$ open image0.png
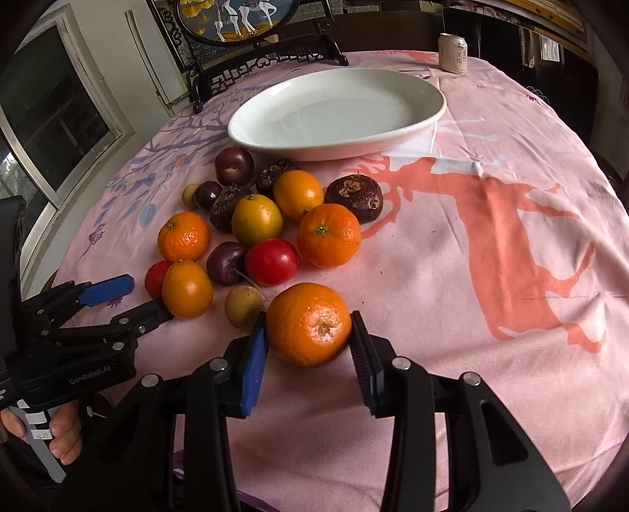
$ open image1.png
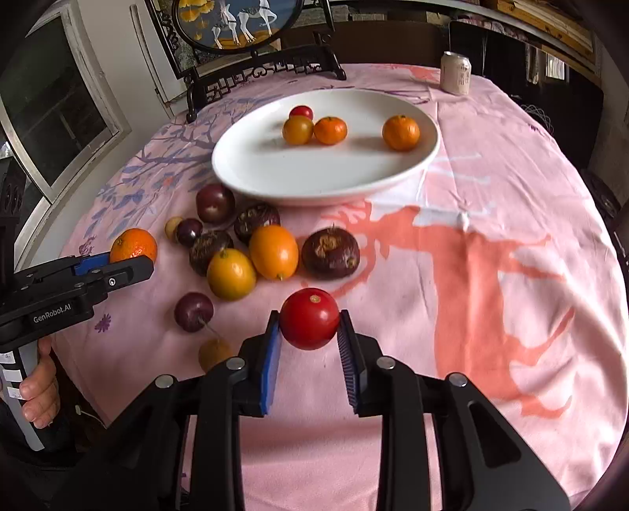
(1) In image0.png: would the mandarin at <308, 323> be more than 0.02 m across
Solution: Yes
